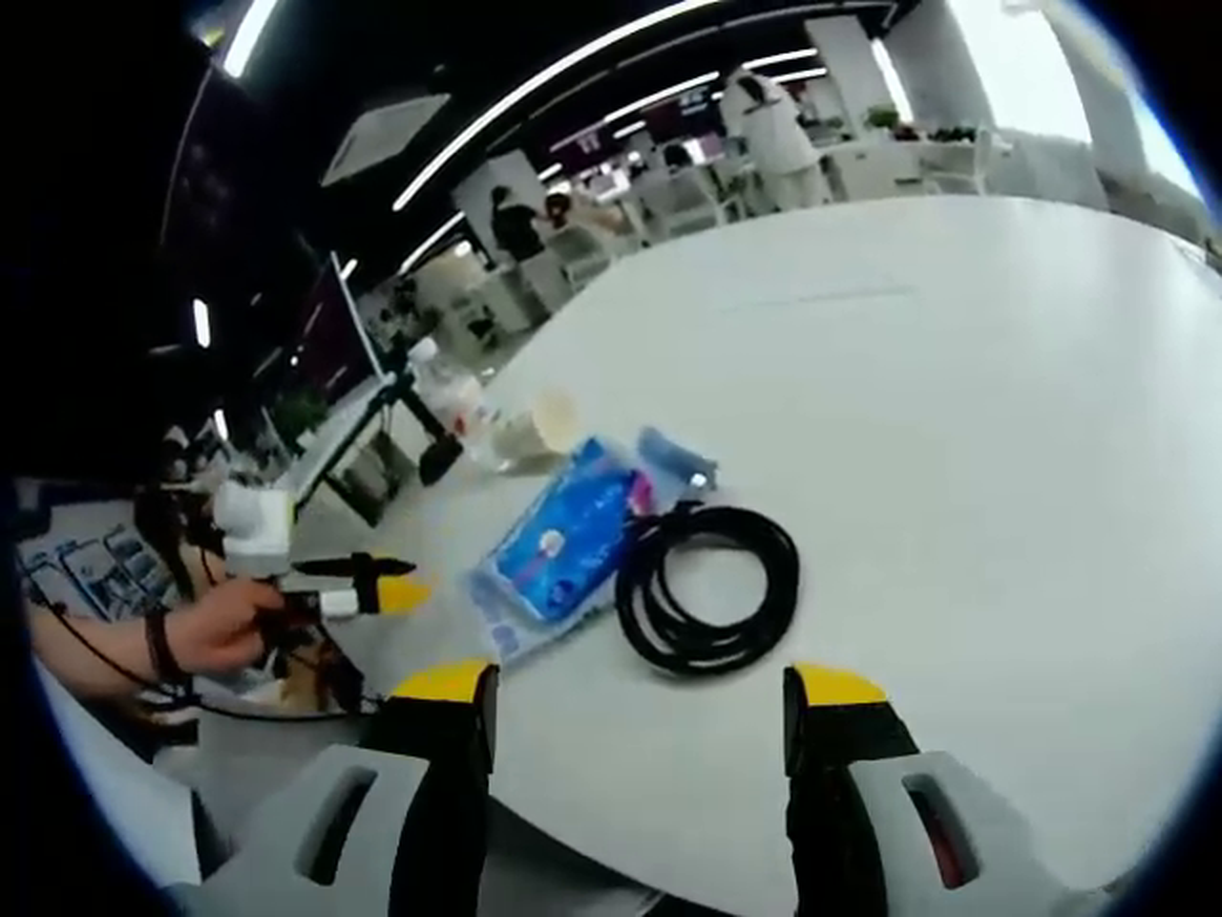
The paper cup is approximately 5.3 centimeters in width.
